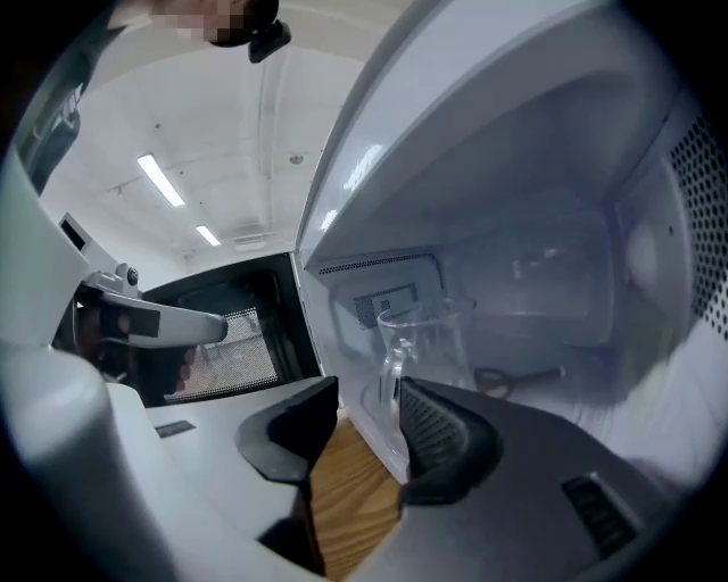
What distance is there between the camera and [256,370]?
21.8 cm

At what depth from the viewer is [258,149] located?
2.138 metres

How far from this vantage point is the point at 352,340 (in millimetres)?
238

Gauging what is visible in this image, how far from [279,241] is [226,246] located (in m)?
1.699

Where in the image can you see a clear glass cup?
(419, 340)

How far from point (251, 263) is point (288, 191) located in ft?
15.123

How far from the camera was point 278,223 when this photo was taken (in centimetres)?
485.9

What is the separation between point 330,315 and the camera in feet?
0.742

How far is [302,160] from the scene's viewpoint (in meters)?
2.094

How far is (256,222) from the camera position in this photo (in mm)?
4437

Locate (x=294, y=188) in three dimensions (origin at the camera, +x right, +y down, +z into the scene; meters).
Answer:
(-1.775, -2.542, 3.610)

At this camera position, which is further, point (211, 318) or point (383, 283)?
point (383, 283)

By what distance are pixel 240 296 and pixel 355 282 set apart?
0.159 metres

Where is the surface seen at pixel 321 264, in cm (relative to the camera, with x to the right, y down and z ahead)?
(-6.0, -3.7, 21.8)

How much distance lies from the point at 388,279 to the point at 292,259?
145 mm

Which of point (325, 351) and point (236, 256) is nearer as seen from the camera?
point (325, 351)

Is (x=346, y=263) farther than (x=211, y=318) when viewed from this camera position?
Yes

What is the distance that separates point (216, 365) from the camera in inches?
7.85
